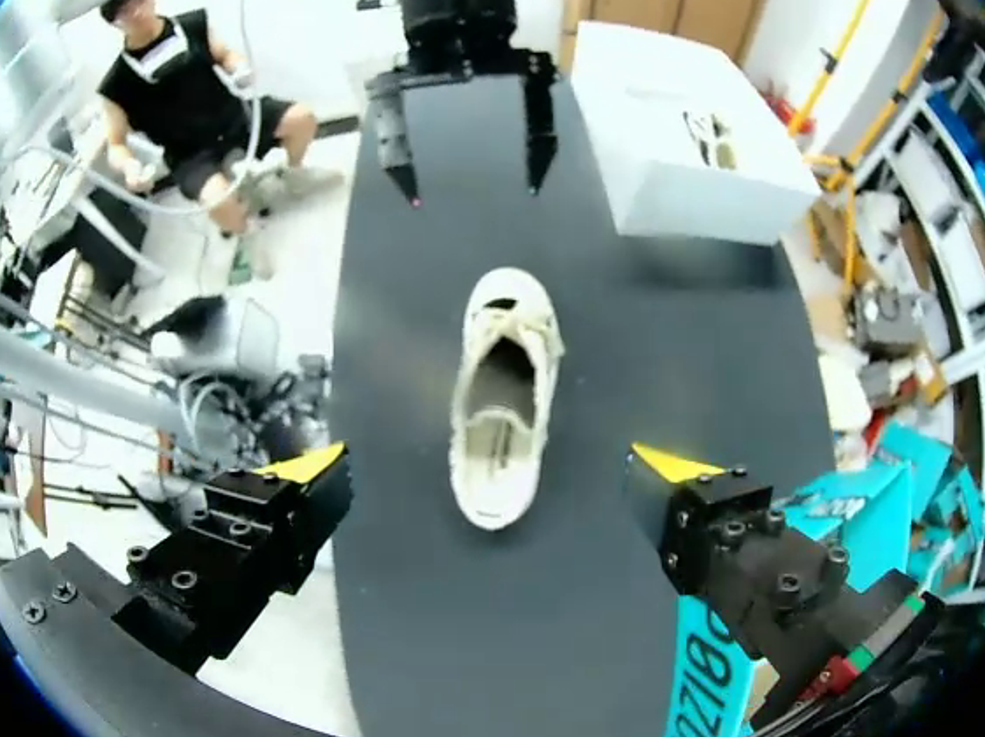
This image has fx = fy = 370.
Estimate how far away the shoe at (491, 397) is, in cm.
31.2
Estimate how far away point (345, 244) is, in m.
0.469
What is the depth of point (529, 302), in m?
0.361
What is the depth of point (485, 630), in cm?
29.4
